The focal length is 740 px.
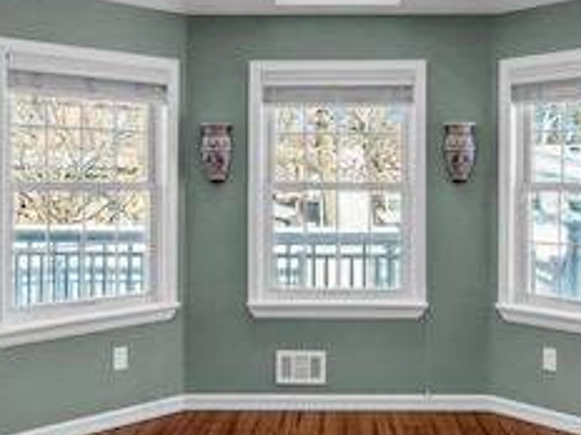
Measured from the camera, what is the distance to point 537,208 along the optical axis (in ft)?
14.0

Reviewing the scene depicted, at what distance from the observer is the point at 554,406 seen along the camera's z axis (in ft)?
13.8

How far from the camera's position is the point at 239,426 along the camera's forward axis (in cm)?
436

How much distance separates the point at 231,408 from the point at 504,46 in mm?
2753

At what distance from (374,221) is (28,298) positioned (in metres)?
2.02

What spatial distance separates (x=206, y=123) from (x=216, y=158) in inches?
9.1

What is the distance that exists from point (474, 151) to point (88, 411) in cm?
266

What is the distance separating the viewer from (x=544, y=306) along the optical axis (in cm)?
424

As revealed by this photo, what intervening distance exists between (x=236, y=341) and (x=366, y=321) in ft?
2.65

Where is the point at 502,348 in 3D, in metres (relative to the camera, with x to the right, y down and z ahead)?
(1.28, 0.79, 4.43)

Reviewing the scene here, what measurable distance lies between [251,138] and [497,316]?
1833mm

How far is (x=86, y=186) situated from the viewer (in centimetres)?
426

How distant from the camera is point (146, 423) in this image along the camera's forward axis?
444 cm

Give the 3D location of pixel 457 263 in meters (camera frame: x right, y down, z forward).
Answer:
(1.02, 0.28, 4.47)

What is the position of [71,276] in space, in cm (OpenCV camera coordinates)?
(-121, 32, 425)

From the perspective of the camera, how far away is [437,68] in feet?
14.4

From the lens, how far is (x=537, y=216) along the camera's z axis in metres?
4.28

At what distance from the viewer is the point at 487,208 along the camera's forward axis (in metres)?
4.41
